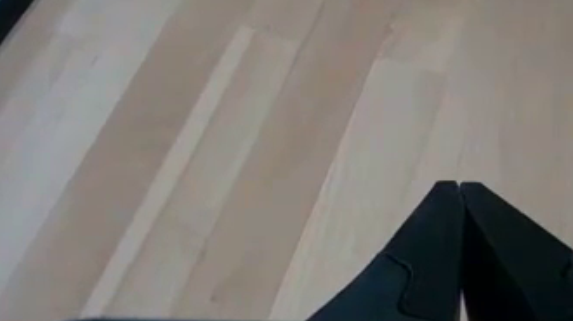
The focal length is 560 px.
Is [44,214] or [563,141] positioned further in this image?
[44,214]

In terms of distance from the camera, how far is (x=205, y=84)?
0.359 m

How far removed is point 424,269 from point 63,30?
0.378 metres

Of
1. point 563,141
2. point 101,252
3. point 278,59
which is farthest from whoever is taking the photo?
point 278,59

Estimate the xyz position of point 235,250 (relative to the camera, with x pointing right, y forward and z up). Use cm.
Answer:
(-2.6, 31.6, -4.8)

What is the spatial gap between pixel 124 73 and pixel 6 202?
9.8 centimetres

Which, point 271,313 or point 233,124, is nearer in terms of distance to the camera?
point 271,313

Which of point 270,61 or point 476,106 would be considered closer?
point 476,106

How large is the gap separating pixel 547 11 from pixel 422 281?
32.2 cm

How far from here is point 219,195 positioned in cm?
33.0

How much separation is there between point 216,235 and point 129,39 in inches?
5.86

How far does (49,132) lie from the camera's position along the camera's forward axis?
367mm

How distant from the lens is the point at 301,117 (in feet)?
1.108

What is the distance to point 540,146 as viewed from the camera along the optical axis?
11.82 inches

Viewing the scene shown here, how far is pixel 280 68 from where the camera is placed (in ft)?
1.158

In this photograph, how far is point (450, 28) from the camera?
34.0 centimetres

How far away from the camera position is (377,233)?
0.994 ft

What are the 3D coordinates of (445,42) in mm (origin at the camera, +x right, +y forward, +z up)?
(99, 337, 74)

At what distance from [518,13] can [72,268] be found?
0.300 meters

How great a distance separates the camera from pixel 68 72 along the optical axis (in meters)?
0.381

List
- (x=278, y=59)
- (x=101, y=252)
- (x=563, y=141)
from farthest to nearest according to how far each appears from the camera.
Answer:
(x=278, y=59) > (x=101, y=252) > (x=563, y=141)

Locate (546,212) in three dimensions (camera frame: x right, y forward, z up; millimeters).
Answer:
(139, 287, -29)
